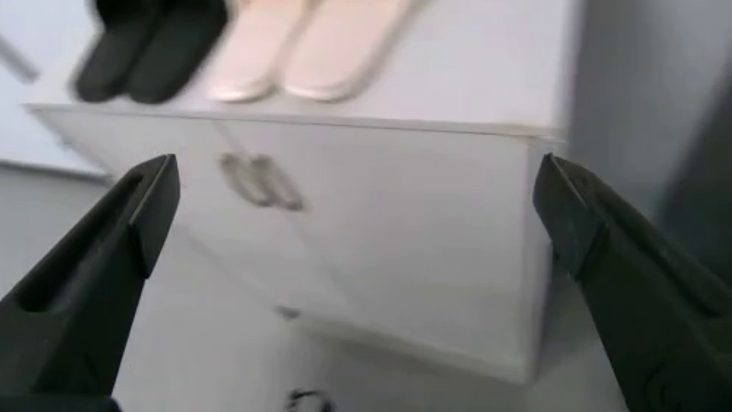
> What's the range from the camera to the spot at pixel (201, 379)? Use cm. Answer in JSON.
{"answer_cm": 115.1}
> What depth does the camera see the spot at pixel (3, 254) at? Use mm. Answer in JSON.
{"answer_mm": 1463}
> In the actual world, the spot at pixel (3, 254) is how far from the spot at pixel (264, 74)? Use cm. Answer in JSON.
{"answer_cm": 152.3}
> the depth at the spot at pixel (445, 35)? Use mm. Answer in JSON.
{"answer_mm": 418}
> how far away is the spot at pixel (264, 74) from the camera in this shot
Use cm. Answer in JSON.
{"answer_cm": 42.8}
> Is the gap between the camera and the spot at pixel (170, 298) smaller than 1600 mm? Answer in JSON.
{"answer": true}
